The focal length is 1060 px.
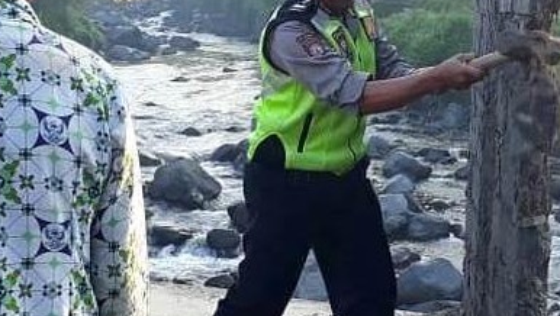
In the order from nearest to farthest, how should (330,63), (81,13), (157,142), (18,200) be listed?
1. (18,200)
2. (330,63)
3. (157,142)
4. (81,13)

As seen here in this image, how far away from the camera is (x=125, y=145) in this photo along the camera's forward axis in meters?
1.96

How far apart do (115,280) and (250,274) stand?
1696 mm

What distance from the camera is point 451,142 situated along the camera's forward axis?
17.5m

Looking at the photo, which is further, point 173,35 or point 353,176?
point 173,35

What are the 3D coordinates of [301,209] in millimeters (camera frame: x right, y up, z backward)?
(71, -174, -3596)

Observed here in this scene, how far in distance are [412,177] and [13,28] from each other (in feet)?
42.3

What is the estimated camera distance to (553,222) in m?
12.3

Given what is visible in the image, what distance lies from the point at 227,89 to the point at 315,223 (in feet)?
67.6

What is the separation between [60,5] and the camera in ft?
103

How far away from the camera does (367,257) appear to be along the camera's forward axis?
371 cm

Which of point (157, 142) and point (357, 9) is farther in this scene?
point (157, 142)

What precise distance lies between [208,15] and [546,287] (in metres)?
44.8

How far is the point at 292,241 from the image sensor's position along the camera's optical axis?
3.64m

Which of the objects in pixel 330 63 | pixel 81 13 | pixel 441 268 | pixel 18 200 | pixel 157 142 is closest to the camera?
pixel 18 200

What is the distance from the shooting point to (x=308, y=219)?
143 inches

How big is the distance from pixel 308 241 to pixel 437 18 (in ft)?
65.3

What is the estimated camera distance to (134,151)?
2015 mm

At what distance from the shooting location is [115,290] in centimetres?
200

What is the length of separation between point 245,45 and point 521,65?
1295 inches

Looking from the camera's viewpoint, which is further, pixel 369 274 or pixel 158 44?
pixel 158 44

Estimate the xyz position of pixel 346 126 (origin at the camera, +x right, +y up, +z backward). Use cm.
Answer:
(22, 11, -357)

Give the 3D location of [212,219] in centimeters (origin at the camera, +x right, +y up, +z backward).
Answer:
(-79, -72, -1255)
